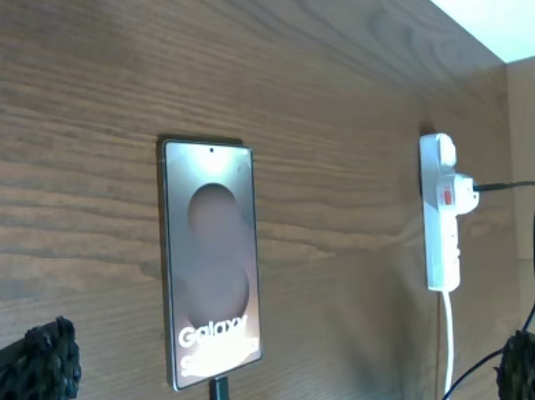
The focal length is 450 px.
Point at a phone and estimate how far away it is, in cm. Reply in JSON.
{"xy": [206, 171], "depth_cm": 30.9}
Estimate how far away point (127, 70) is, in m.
0.279
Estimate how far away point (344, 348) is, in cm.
43.6
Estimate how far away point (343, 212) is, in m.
0.447
